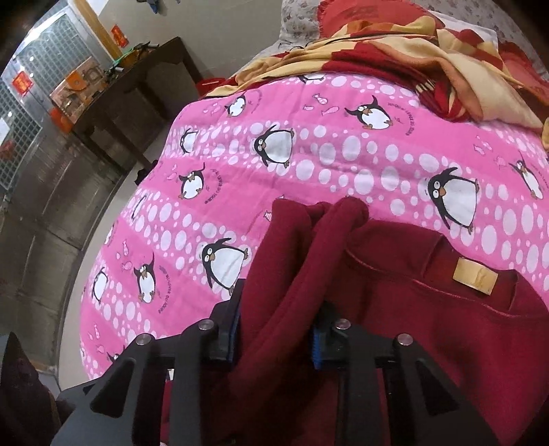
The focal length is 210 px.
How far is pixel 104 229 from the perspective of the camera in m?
1.447

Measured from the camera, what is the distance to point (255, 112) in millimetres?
242

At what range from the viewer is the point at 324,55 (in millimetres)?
210

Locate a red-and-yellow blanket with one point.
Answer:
(429, 62)

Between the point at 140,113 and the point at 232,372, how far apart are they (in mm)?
2415

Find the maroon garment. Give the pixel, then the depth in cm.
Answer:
(429,326), 10.7 cm

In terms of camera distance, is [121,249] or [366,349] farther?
[121,249]

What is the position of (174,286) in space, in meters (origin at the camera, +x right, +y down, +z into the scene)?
(-0.111, 0.062, 0.210)

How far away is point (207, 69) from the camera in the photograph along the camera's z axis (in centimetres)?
121.0

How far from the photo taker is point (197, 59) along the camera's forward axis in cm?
112.7

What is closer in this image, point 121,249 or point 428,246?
point 428,246

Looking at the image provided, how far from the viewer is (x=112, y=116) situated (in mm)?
1343

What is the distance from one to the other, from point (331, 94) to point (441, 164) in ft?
0.476

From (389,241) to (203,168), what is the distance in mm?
232

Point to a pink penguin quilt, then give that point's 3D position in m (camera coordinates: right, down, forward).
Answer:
(309, 165), at (0.034, -0.065, 0.203)

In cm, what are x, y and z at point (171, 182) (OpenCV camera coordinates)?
(-14.1, -6.6, 26.0)

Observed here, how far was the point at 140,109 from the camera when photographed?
1.581 m

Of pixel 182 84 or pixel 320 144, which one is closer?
pixel 320 144

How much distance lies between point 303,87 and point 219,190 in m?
0.167

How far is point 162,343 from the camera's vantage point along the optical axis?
0.066m
